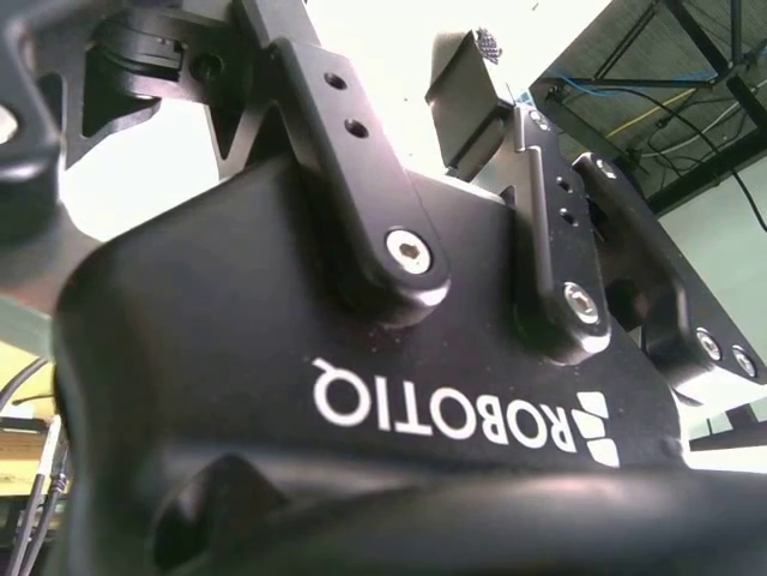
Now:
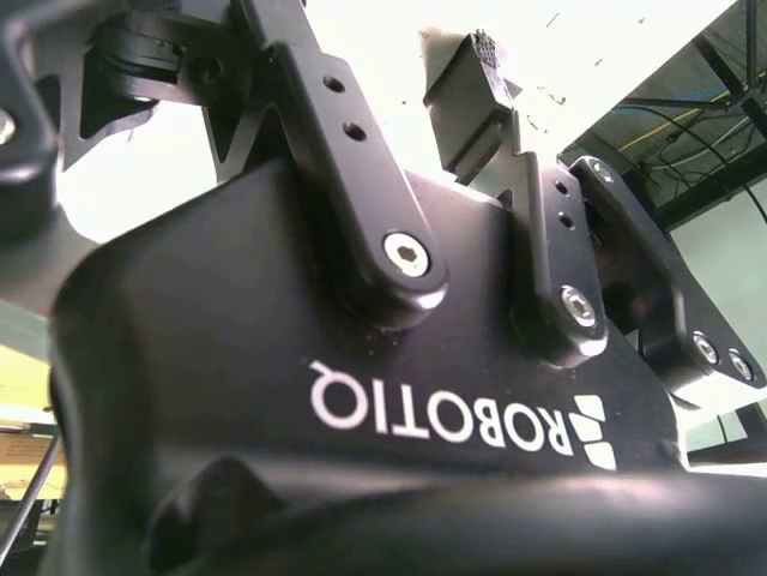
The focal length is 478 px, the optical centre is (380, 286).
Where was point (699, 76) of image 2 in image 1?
[686, 57]
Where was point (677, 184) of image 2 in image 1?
[666, 171]
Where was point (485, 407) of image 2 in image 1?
moved
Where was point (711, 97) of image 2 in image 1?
[699, 78]
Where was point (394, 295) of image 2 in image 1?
moved
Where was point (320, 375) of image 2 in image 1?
moved
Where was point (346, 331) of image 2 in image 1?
moved
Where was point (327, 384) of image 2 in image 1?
moved
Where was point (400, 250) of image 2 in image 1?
moved
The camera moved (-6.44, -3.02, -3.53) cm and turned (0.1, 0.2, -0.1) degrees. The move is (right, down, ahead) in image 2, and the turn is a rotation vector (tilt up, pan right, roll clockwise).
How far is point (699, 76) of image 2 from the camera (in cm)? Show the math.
Match in image 1: (686, 57)
Lens distortion: small
Corrected for the turn = (686, 57) rotated by (-0.1, -0.2, 0.1) degrees = (684, 59)
Disparity in y = 59 - 76 = -17 px
Pixels from centre = 59 - 286 = -227 px
Depth = (focal length · move down - pixels from centre · move ahead) / disparity = (478 · (-3.02) - (-227) · (-3.53)) / (-17) = (-1443.56 - 801.31) / (-17) = -2244.87 / (-17) = 132.1 cm
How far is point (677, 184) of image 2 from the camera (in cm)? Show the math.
Match in image 1: (666, 171)
Lens distortion: small
Corrected for the turn = (666, 171) rotated by (-0.1, -0.2, 0.1) degrees = (664, 173)
Disparity in x = 664 - 677 = -13 px
Pixels from centre = 664 - 380 = 284 px
Depth = (focal length · move right - pixels from centre · move ahead) / disparity = (478 · (-6.44) - 284 · (-3.53)) / (-13) = (-3078.32 - (-1002.52)) / (-13) = -2075.8 / (-13) = 159.7 cm
